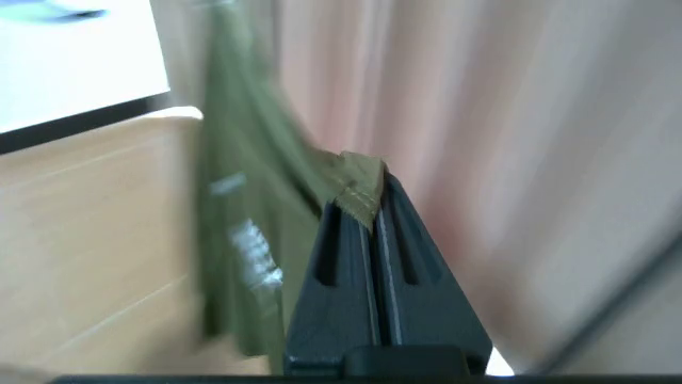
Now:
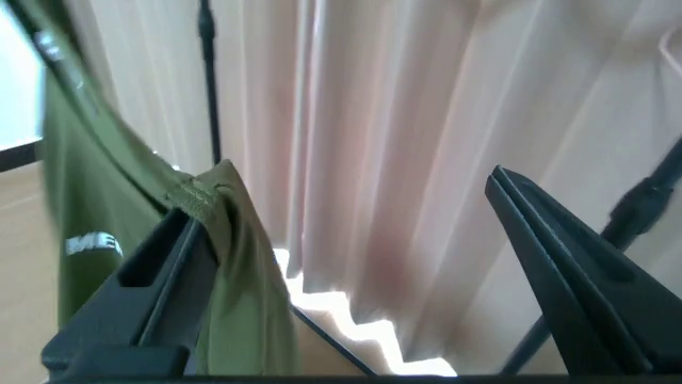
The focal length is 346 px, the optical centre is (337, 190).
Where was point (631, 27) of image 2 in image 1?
out of view
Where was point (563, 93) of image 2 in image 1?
[650, 45]
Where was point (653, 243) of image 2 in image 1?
out of view
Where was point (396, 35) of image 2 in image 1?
out of view
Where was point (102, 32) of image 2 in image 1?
out of view
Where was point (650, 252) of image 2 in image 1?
out of view
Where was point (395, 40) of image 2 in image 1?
out of view
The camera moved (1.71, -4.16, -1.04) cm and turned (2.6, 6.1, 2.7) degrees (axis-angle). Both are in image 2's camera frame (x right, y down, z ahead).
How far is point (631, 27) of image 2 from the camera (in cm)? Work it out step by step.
Same point in image 1: out of view, so can't triangulate
Depth by eye ~ 42.0 cm
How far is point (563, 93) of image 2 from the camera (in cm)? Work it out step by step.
Same point in image 1: (650, 45)
Lens distortion: small
Without the rotation = (650, 45) rotated by (-2.6, -6.1, -2.7) degrees = (578, 62)
Shift in y = 62 - 93 = -31 px
Pixels from centre = 62 - 190 = -128 px
Depth = (focal length * move down - pixels from centre * move ahead) / shift = (346 * (-4.16) - (-128) * (-1.04)) / (-31) = (-1439.36 - 133.12) / (-31) = -1572.48 / (-31) = 50.7 cm
